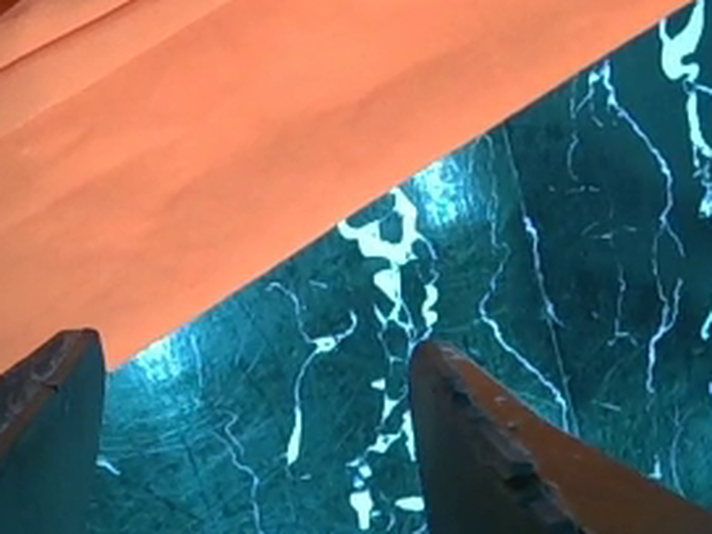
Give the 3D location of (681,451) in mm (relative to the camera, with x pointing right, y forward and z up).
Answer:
(124, 406, -71)

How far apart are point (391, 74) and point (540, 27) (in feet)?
0.172

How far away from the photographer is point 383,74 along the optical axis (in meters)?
0.290

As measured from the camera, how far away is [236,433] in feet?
0.998

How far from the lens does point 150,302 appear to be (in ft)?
0.892

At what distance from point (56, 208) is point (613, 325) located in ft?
0.675

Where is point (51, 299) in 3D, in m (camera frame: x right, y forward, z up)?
(-0.079, 0.259, -0.008)

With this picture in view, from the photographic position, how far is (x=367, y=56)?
287 millimetres

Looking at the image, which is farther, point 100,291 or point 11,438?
point 100,291

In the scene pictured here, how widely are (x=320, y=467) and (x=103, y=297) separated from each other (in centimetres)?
9.7

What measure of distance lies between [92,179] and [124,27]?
0.040 metres

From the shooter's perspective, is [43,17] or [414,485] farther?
[414,485]

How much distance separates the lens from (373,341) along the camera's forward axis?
0.320 meters

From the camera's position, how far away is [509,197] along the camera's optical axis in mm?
332

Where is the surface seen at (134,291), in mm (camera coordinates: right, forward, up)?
(-59, 269, -7)

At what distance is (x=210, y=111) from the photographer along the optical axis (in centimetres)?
26.9

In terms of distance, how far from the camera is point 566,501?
0.292ft

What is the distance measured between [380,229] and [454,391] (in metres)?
0.189

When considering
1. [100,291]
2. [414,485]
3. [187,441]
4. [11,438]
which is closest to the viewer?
[11,438]

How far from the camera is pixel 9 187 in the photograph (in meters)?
0.248

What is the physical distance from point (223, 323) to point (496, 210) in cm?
9.7

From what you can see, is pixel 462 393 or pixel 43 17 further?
pixel 43 17

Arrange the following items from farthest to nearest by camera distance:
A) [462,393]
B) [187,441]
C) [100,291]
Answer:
[187,441] > [100,291] > [462,393]
